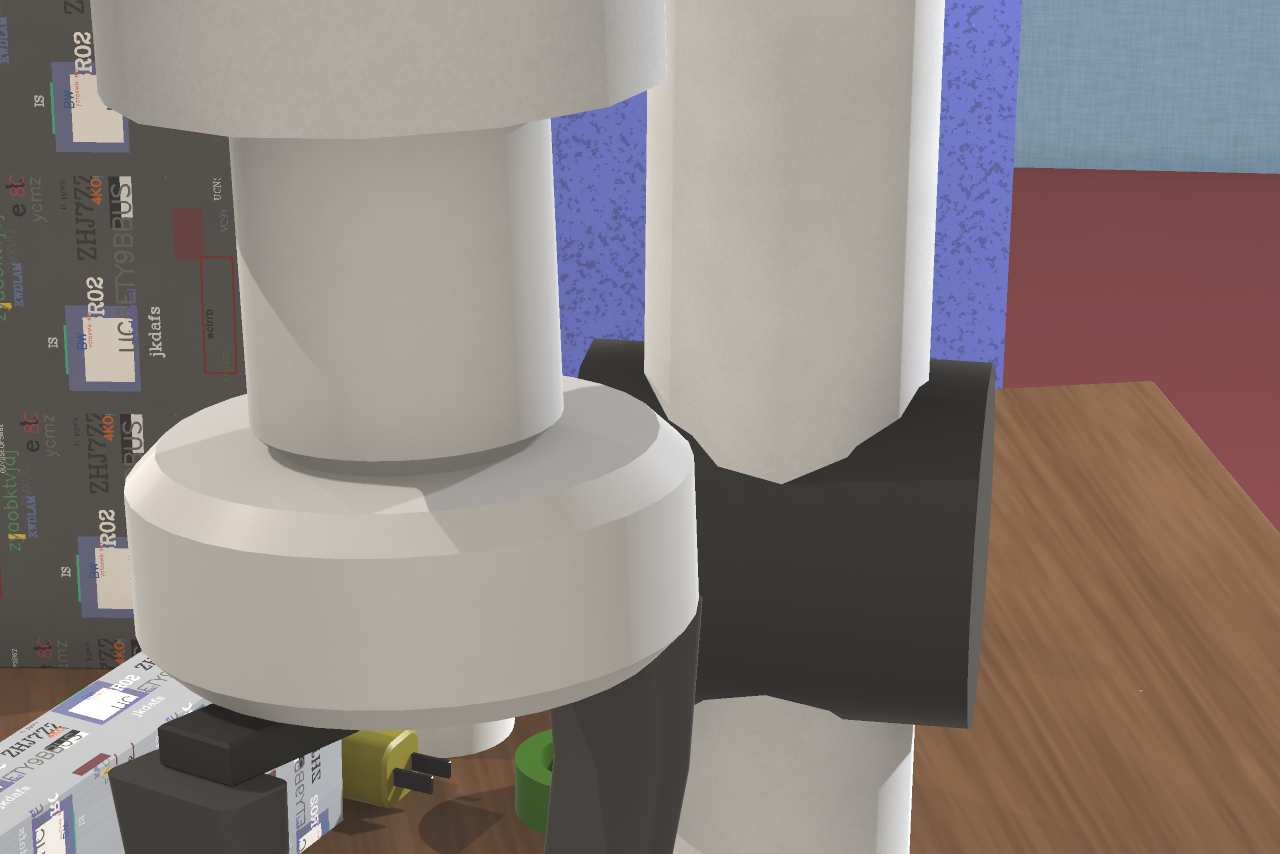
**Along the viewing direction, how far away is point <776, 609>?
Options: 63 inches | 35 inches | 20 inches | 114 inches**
35 inches

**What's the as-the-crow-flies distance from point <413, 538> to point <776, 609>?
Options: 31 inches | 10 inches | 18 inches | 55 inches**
18 inches

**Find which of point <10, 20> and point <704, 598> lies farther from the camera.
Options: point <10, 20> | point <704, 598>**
point <10, 20>

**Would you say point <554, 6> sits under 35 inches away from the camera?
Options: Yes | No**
Yes

